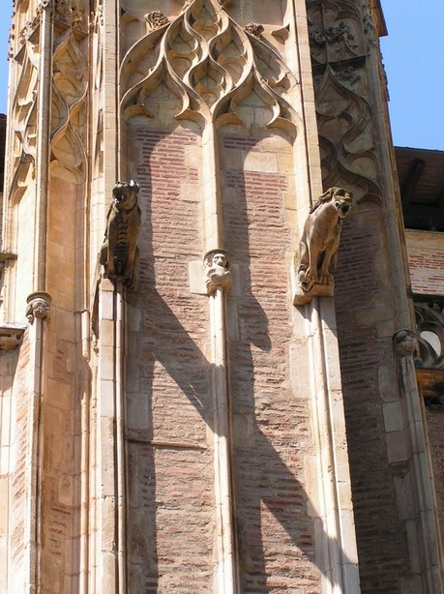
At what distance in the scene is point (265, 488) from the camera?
449 inches

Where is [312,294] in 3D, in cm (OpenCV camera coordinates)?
(60, -2, 1224)

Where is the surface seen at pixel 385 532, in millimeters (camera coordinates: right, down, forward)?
(1123, 1618, 12795)

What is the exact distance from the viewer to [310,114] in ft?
44.1

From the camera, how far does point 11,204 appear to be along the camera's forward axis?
14.4m

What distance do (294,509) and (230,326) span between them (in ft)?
4.54

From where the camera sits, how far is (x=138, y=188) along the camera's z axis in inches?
471

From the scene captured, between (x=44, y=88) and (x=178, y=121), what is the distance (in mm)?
1553

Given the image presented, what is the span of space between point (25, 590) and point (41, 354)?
189cm

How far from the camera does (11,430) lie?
12.8 meters

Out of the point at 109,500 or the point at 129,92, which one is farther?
the point at 129,92

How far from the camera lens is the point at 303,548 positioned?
11187mm

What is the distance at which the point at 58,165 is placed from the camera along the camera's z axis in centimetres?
1412

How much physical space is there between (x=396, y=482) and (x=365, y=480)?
0.22 meters

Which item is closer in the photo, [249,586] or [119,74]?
[249,586]

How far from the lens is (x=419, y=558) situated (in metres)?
12.6

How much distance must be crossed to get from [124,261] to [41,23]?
11.6ft

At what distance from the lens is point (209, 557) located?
11024mm

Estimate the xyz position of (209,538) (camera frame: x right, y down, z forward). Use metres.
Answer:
(-0.07, 1.44, 11.11)

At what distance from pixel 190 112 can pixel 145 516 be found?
345 centimetres

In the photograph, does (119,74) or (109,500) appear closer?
(109,500)
